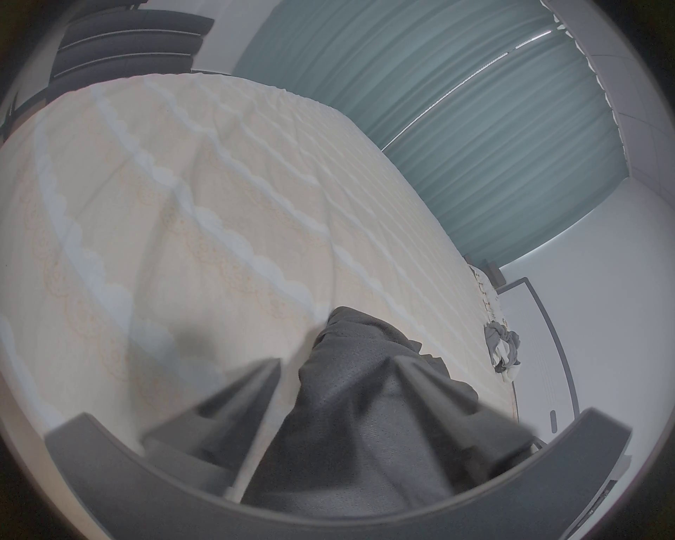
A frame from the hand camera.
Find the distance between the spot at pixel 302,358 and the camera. Around 10.8 centimetres
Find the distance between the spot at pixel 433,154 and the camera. Around 120.8 centimetres
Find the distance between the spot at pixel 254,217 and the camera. Around 13.4 centimetres
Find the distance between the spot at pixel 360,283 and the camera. Around 19.1 centimetres
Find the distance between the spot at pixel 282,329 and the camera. Around 10.8 centimetres
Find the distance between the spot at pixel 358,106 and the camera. Around 113.2 centimetres
